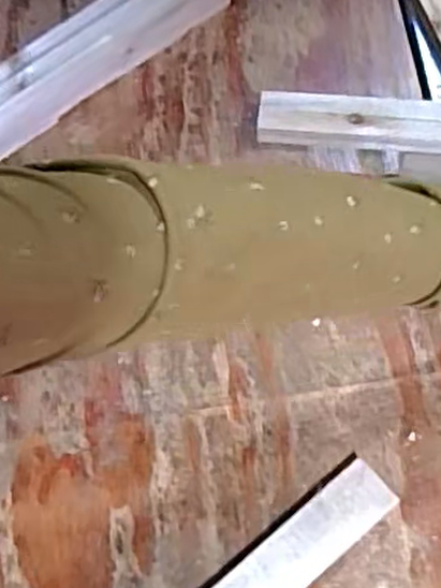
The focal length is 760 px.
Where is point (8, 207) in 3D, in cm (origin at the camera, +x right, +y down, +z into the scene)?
(-7.7, -3.1, 28.4)

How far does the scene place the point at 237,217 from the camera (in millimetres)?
336

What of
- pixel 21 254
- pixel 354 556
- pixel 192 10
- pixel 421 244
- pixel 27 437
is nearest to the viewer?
pixel 21 254

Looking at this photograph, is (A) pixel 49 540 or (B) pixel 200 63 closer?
(A) pixel 49 540

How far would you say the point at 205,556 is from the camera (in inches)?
20.06

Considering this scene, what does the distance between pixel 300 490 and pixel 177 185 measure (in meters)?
0.276

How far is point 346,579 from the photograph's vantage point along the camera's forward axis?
1.619ft

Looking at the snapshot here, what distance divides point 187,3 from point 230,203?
1.247 ft

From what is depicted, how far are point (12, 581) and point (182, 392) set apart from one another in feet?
0.580

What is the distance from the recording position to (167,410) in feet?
1.816

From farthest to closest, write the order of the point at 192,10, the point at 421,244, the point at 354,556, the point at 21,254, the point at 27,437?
1. the point at 192,10
2. the point at 27,437
3. the point at 354,556
4. the point at 421,244
5. the point at 21,254

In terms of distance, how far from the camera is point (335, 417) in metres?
0.536

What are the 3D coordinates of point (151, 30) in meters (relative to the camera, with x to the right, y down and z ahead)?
(-0.056, -0.216, 0.647)

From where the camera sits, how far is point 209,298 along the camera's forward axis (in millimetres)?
343

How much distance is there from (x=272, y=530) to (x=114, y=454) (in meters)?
0.126

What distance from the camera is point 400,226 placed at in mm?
389

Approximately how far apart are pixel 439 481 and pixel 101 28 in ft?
1.467

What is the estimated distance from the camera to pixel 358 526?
0.492m

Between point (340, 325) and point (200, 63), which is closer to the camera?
point (340, 325)

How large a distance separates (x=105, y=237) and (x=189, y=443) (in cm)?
27.5

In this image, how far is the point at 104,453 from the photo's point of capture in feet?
1.787

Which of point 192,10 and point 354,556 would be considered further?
point 192,10

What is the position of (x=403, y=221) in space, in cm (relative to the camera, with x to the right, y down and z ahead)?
(9.5, -3.7, 39.3)
